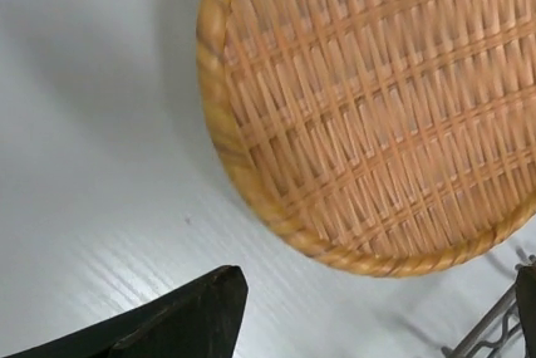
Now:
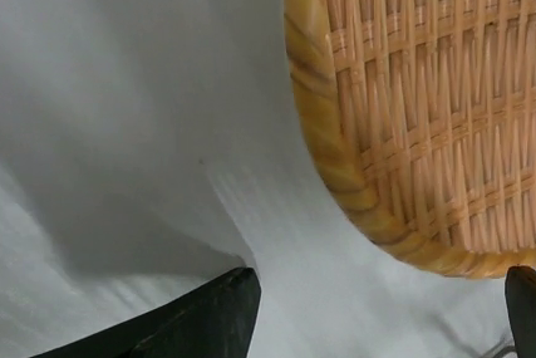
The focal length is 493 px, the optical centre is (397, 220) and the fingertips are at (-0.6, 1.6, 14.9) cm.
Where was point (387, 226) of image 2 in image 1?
[309, 243]
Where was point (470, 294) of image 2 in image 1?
[426, 296]
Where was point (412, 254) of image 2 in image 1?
[340, 262]
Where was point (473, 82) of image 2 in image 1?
[359, 137]
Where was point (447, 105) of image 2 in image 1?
[342, 156]
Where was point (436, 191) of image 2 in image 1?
[350, 215]
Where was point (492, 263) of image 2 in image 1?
[414, 262]
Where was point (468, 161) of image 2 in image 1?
[372, 191]
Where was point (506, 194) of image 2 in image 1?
[413, 210]
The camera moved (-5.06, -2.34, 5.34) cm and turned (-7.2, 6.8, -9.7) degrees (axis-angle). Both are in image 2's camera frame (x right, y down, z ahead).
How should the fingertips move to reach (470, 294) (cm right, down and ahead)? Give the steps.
Match in image 1: (426, 296)
Lens distortion: small
Without the rotation = (426, 296) rotated by (7.2, -6.8, 9.7) degrees = (360, 233)
Parallax in x = 360 - 470 = -110 px
Pixels from centre = 360 - 397 = -37 px
Depth = (focal length × move right - pixels from centre × move ahead) / parallax = (493 × (-5.06) - (-37) × 5.34) / (-110) = (-2494.58 - (-197.58)) / (-110) = -2297 / (-110) = 20.9 cm
Right of the camera = (x - centre x) × depth / focal length = (470 - 397) × 20.9 / 493 = 3.1 cm
Down from the camera = (y - centre y) × depth / focal length = (294 - 220) × 20.9 / 493 = 3.1 cm
From the fingertips = (right, down, depth) - fingertips = (3.1, 3.1, 20.9) - (-0.6, 1.6, 14.9) = (3.7, 1.5, 6.0) cm
Would the fingertips close on that exact spot? no
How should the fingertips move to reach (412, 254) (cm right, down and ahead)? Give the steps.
Match in image 1: (340, 262)
Lens distortion: small
Without the rotation = (340, 262) rotated by (7.2, -6.8, 9.7) degrees = (279, 185)
Parallax in x = 279 - 412 = -133 px
Pixels from centre = 279 - 397 = -118 px
Depth = (focal length × move right - pixels from centre × move ahead) / parallax = (493 × (-5.06) - (-118) × 5.34) / (-133) = (-2494.58 - (-630.12)) / (-133) = -1864.46 / (-133) = 14.0 cm
Right of the camera = (x - centre x) × depth / focal length = (412 - 397) × 14.0 / 493 = 0.4 cm
Down from the camera = (y - centre y) × depth / focal length = (254 - 220) × 14.0 / 493 = 1.0 cm
From the fingertips = (right, down, depth) - fingertips = (0.4, 1.0, 14.0) - (-0.6, 1.6, 14.9) = (1.0, -0.6, -0.9) cm
Would the fingertips close on that exact spot? maybe
